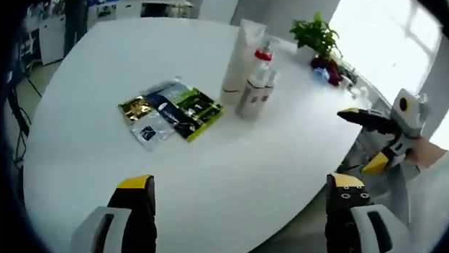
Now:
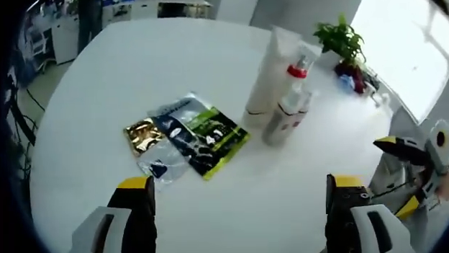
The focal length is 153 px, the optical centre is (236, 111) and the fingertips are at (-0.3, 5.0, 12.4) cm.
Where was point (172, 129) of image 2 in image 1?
[160, 103]
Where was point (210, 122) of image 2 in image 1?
[192, 99]
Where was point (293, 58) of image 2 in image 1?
[260, 44]
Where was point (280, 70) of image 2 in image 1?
[248, 54]
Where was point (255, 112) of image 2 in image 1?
[230, 90]
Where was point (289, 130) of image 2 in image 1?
[259, 104]
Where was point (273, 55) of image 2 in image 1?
[242, 43]
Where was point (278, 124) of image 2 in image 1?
[248, 97]
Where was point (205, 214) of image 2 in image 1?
[189, 169]
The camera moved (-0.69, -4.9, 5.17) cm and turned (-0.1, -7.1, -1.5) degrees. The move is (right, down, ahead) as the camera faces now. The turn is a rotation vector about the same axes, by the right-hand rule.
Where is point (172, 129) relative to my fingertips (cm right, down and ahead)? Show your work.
Same point in image 1: (160, 103)
Lens distortion: too large to triangulate
Depth by eye ≈ 24.0 cm
Right of the camera ≈ -10.7 cm
Down from the camera ≈ 2.9 cm
Offset = (right, down, depth) - fingertips = (-10.7, 2.9, 24.0) - (-0.3, 5.0, 12.4) = (-10.4, -2.1, 11.6) cm
Between the fingers? no
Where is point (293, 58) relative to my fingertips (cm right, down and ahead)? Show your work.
Same point in image 1: (260, 44)
Lens distortion: too large to triangulate
Depth by eye ≈ 22.3 cm
Right of the camera ≈ 9.3 cm
Down from the camera ≈ -8.7 cm
Offset = (right, down, depth) - fingertips = (9.3, -8.7, 22.3) - (-0.3, 5.0, 12.4) = (9.6, -13.7, 9.9) cm
Between the fingers? no
